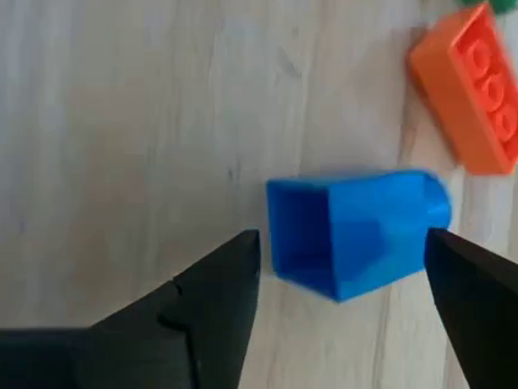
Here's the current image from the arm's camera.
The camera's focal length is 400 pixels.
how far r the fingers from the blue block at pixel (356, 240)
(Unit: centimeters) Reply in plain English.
Distance from the claw tips to the blue block at pixel (356, 240) is estimated at 0.5 cm.
